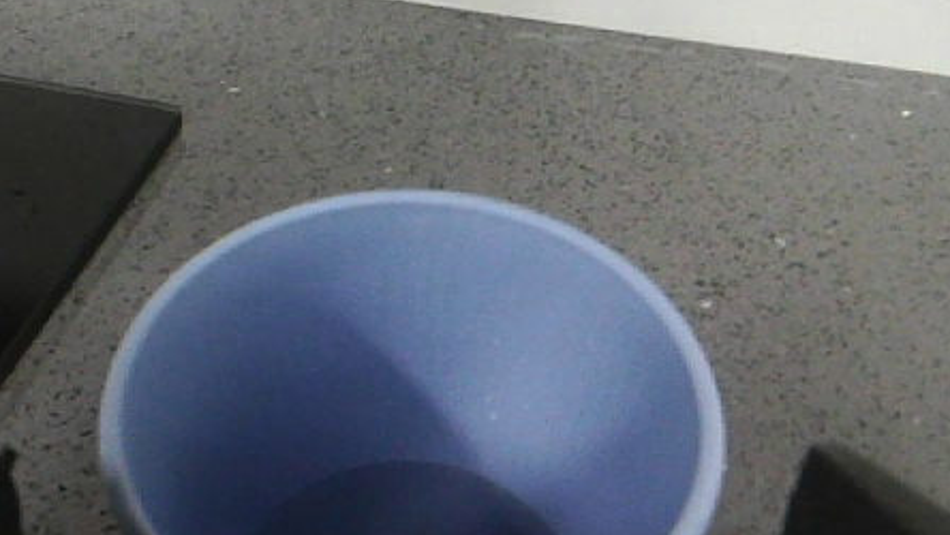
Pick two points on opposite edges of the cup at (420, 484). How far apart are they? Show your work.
Physical size ≈ 8.0 cm
Opposite edges: (110, 484), (719, 484)
Size in pixels = 719 - 110 = 609 px
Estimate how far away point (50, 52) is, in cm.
39.2
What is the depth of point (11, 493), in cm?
11.5
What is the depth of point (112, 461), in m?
0.139
